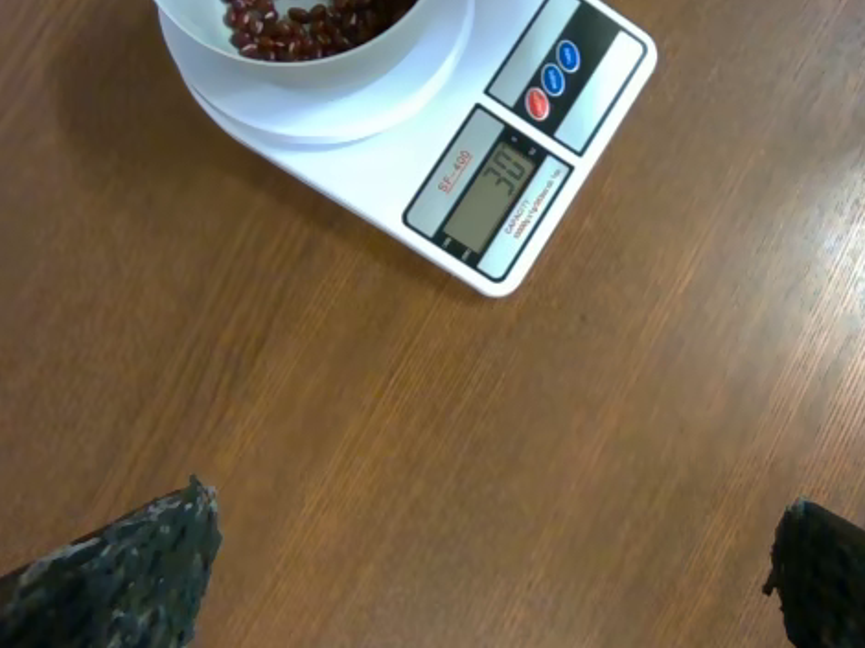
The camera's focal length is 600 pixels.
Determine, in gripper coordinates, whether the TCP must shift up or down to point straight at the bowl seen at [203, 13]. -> You'd move up.
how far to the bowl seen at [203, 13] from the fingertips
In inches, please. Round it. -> 10 inches.
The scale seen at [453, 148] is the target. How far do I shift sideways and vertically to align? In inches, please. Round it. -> Left by 1 inch and up by 1 inch.
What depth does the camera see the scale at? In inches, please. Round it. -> 11 inches.
